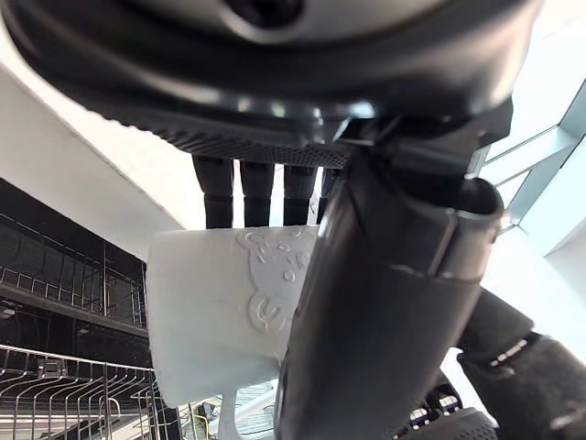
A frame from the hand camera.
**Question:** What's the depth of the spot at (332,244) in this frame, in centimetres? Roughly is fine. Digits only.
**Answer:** 6

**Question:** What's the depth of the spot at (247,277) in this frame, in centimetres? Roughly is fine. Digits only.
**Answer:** 11

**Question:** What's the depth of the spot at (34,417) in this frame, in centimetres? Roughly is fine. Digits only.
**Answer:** 35

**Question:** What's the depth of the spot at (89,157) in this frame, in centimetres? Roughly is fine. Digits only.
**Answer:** 12

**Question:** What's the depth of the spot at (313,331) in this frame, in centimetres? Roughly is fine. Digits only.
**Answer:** 7

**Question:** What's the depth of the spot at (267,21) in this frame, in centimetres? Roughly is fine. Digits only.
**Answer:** 4

